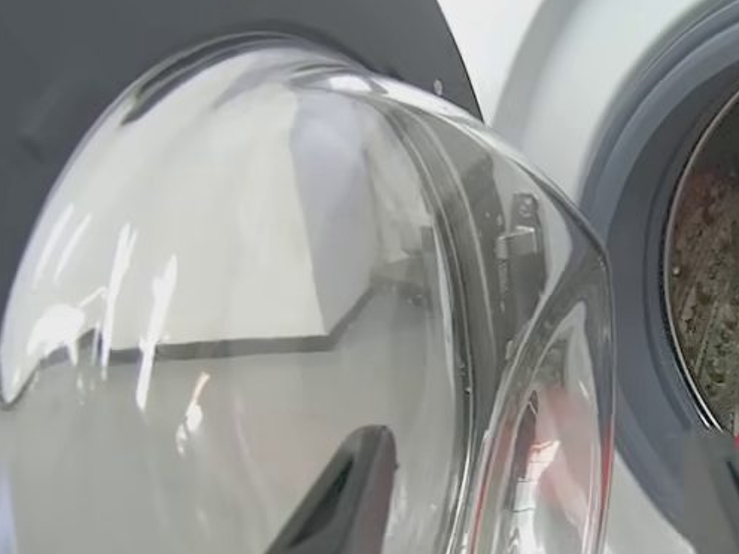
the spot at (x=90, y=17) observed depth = 19.5 cm
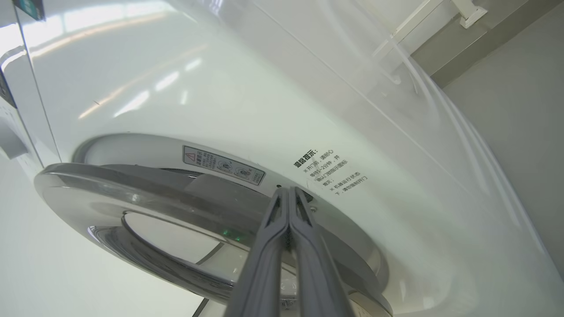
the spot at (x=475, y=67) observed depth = 71.0 cm
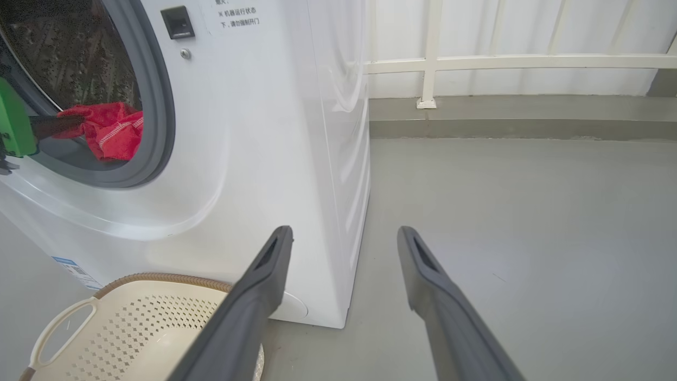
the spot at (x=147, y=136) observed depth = 28.5 cm
